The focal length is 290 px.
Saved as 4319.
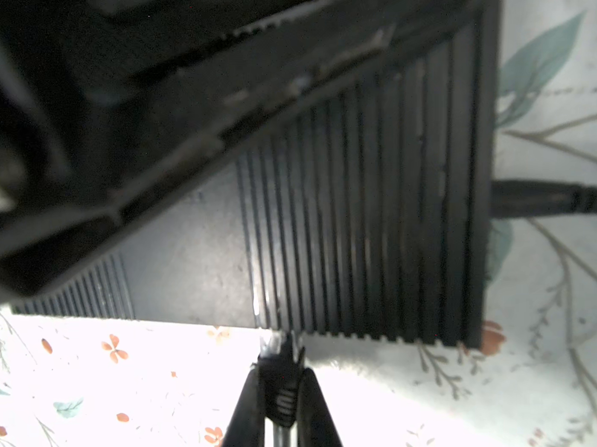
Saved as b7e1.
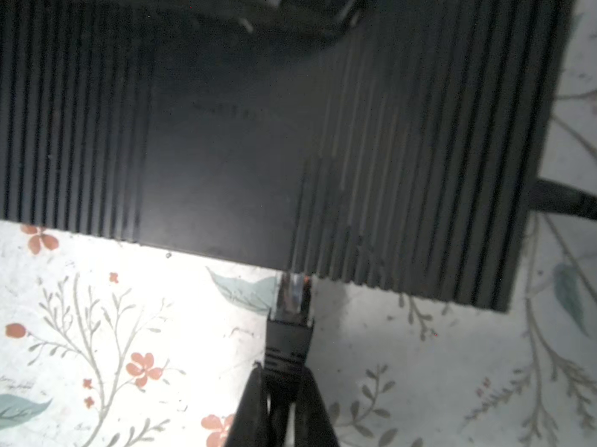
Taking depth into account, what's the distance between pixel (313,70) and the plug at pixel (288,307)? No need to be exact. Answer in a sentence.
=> A string stretched from pixel (313,70) to the plug at pixel (288,307) would measure 58 mm.
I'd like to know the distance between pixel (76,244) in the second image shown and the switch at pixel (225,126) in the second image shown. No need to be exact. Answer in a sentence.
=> The vector from pixel (76,244) in the second image shown to the switch at pixel (225,126) in the second image shown has a length of 72 mm.
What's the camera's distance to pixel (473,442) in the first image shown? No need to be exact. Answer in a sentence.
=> The depth of pixel (473,442) in the first image shown is 98 mm.
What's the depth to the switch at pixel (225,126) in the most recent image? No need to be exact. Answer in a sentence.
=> In camera coordinates, the switch at pixel (225,126) in the most recent image has a depth of 71 mm.
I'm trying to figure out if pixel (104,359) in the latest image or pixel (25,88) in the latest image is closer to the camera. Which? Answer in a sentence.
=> Pixel (104,359) in the latest image and pixel (25,88) in the latest image differ in depth, and the closer of them is pixel (25,88) in the latest image.
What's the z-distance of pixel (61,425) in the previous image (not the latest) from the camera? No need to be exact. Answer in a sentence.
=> Measured from the camera, pixel (61,425) in the previous image (not the latest) is 147 mm away.
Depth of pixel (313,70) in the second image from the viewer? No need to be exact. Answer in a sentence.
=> Seen from the camera, pixel (313,70) in the second image lies at a depth of 69 mm.
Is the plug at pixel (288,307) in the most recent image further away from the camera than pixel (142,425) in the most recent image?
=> no
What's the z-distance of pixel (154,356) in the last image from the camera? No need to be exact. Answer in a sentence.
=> The camera sees pixel (154,356) in the last image at a depth of 100 mm.
